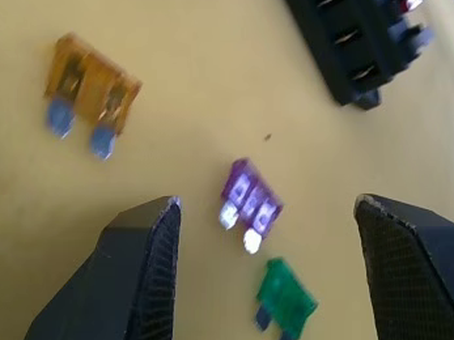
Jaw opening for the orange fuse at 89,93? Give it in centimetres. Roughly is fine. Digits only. 2
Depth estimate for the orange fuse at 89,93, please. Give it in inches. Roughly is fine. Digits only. 4
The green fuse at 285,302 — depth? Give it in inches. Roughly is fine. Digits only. 5
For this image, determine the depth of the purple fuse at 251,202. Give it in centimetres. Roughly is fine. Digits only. 13
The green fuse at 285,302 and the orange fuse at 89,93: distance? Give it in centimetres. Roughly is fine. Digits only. 7
